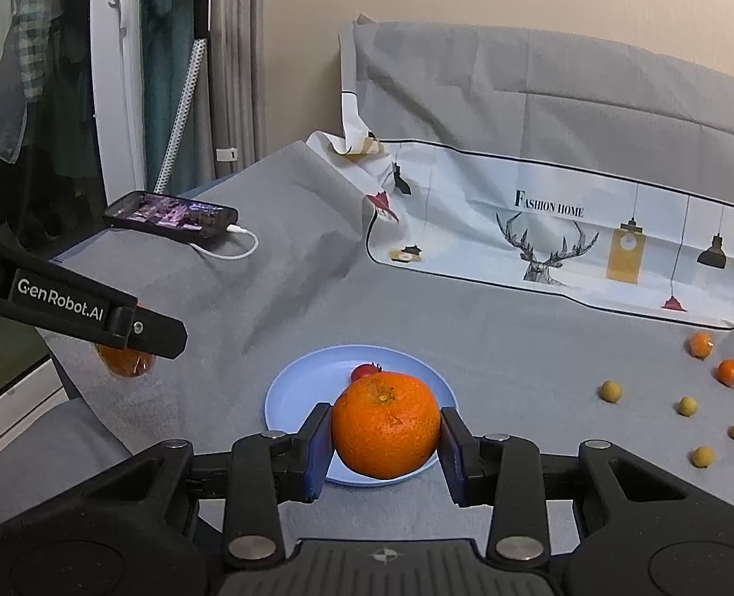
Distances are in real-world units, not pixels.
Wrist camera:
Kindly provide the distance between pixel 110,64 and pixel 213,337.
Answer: 96.3cm
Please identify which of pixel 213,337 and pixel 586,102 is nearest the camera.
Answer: pixel 213,337
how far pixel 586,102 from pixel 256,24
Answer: 86.1cm
